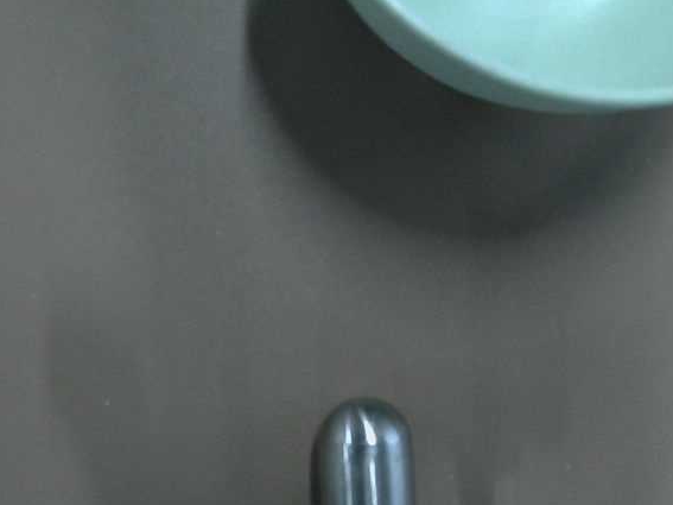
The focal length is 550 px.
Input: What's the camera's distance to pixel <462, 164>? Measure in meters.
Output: about 0.160m
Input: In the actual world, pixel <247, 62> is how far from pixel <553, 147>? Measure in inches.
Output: about 3.6in
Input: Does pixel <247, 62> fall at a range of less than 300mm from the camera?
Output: yes
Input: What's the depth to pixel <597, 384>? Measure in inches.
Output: about 6.3in
